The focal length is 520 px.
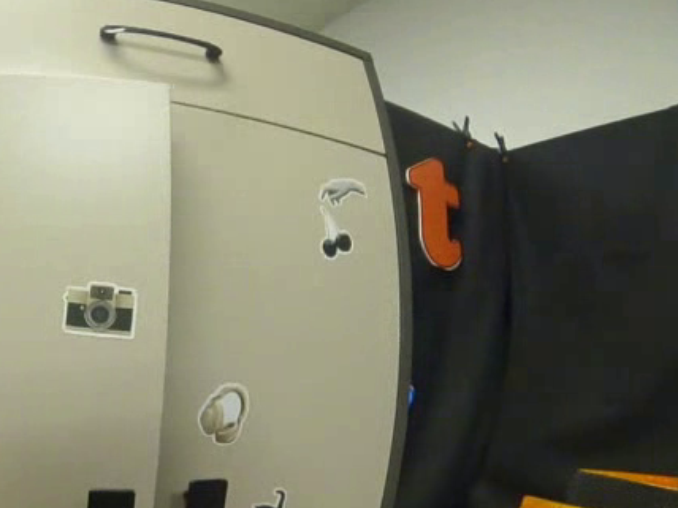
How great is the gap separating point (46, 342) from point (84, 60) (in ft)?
0.935

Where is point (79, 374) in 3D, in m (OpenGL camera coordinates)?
(-0.159, -0.087, -0.278)

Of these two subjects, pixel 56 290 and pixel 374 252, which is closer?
pixel 56 290

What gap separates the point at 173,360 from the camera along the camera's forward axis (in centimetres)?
36.3

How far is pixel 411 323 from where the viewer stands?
535 mm

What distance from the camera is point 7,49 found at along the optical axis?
33.6 centimetres

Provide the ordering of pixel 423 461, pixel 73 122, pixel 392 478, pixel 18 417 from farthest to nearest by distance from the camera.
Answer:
1. pixel 423 461
2. pixel 392 478
3. pixel 73 122
4. pixel 18 417

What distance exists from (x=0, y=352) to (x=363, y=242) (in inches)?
13.99

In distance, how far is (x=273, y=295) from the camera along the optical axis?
433 millimetres

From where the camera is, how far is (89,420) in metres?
0.275

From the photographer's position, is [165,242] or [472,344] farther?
[472,344]

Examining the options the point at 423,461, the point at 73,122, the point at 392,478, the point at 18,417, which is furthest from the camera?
the point at 423,461

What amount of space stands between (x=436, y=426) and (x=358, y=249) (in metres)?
0.703

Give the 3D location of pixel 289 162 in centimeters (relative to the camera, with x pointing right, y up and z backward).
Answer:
(-4.3, 9.6, -47.6)

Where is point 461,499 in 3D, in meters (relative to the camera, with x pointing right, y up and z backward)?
(0.386, -0.641, -1.144)

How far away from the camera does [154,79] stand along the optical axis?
1.358 ft

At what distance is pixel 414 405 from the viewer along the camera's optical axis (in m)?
0.984

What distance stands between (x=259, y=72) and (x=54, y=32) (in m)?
0.204

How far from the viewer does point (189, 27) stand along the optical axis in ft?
1.513

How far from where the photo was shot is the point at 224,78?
46.2 cm

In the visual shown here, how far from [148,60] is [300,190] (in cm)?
19.3

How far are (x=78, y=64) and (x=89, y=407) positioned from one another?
32.6cm

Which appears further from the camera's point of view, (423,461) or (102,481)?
(423,461)
